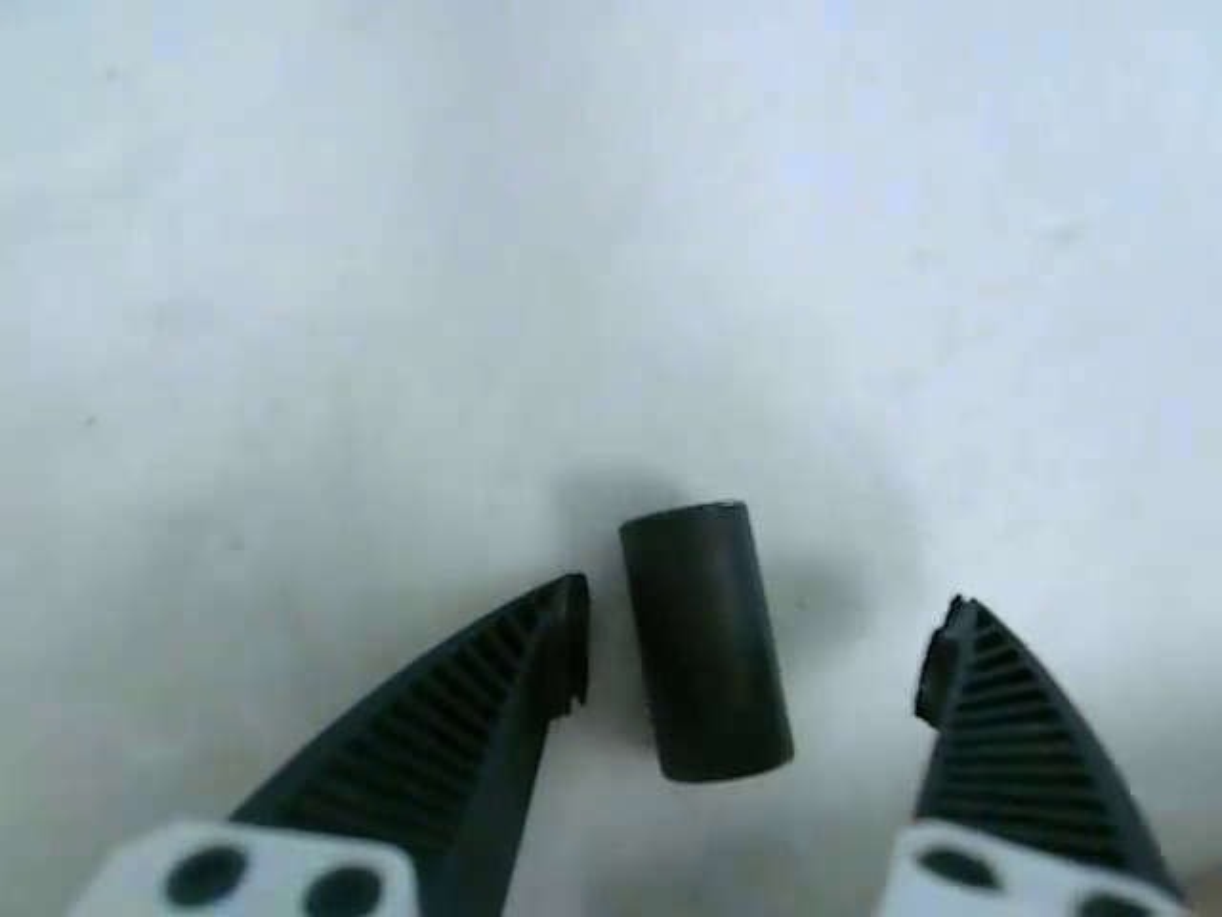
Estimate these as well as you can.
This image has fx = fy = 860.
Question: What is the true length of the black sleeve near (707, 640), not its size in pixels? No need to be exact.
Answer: 0.04 m.

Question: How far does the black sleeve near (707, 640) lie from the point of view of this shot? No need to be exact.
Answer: Roughly 0.13 m from the viewpoint.

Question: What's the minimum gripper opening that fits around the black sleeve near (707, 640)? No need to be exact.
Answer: It measures about 0.02 m.

